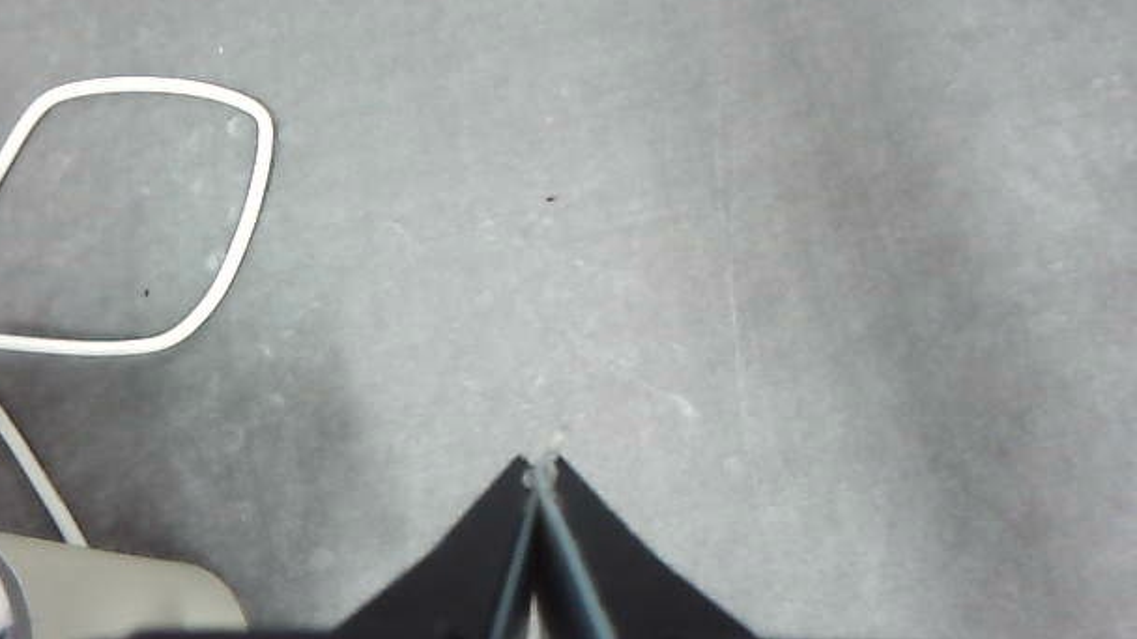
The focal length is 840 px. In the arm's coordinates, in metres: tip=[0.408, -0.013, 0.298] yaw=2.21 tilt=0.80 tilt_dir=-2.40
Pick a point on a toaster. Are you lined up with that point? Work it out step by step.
Toaster: at (70, 602)
Where the gripper would land if it went straight down: (609, 612)
Offset right in the picture: about -0.158 m
Offset up in the picture: about -0.010 m
Picture right, in the arm's axes = (cos(yaw), sin(yaw)) = (cos(2.21), sin(2.21)) = (-0.597, 0.803)
Picture up, in the arm's axes = (-sin(yaw), cos(yaw)) = (-0.803, -0.597)
Move = offset right * picture right + offset up * picture up = -0.158 * (-0.597, 0.803) + (-0.010) * (-0.803, -0.597) = (0.102, -0.121) m
New position = tip + move = (0.408, -0.013) + (0.102, -0.121) = (0.510, -0.134) m
Distance to move = sqrt(0.102^2 + (-0.121)^2) = 0.158 m
Lined up (within 0.02 m)? 0.158 >= 0.02, so no
